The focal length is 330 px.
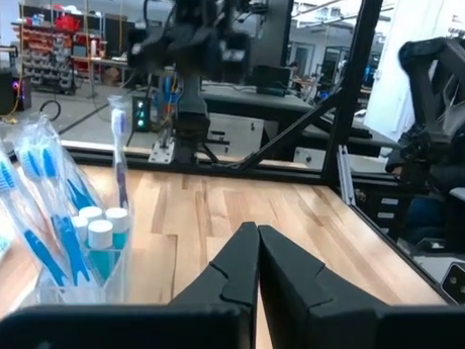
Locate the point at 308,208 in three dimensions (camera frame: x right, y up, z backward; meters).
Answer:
(0.129, -0.059, -0.565)

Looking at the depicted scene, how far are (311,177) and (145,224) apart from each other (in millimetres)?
373

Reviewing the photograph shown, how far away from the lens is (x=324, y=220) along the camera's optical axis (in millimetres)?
535

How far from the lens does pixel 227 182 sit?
0.610 meters

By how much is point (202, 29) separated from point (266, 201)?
290 millimetres

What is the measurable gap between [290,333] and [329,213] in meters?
0.516

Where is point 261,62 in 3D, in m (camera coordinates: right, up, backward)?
(0.100, 0.392, -1.153)

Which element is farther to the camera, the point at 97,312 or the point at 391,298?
the point at 391,298

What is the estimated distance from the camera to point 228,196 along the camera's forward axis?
558 mm

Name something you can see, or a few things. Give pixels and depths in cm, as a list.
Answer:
- table (305,238): 47.8 cm

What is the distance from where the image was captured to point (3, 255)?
13.88 inches

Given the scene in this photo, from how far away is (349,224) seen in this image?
1.763 feet

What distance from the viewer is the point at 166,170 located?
2.022 ft

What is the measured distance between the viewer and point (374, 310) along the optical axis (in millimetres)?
38

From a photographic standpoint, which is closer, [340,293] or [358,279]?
[340,293]

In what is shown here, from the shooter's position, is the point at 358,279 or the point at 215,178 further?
the point at 215,178

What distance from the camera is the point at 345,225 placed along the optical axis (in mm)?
532

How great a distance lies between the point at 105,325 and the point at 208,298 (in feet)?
0.091
